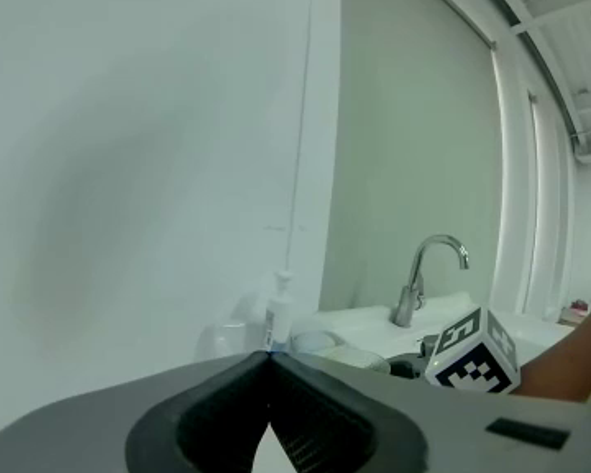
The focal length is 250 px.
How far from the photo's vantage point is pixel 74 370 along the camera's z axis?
0.343 metres

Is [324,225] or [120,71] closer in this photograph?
[120,71]

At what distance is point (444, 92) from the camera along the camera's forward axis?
1.007 m

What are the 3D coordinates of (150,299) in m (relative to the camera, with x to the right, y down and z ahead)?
(-0.269, 0.121, 0.410)

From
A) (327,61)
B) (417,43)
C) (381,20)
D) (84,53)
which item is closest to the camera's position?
(84,53)

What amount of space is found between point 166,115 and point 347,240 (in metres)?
0.594

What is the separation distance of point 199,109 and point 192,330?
0.438 metres

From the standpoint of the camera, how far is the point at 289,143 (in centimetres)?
51.1

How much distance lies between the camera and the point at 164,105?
15.35 inches

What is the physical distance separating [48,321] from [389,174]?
1016mm

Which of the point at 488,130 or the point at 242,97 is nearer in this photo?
the point at 242,97

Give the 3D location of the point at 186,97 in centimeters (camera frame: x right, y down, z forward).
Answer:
(-20.4, -26.7, 40.6)

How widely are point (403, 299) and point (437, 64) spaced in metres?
1.126

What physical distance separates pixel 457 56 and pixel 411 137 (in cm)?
80.2

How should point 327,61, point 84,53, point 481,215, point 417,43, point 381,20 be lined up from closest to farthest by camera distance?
point 84,53, point 327,61, point 381,20, point 417,43, point 481,215

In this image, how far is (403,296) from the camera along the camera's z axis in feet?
2.141

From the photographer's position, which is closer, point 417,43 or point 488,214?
point 417,43

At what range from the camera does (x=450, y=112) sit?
1.032 m

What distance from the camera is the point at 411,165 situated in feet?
2.931

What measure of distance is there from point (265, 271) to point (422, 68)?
43.99 inches

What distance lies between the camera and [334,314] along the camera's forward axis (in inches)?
23.80

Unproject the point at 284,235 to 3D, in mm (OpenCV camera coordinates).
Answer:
(-22, -2, 525)

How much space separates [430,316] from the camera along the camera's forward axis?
2.384 ft
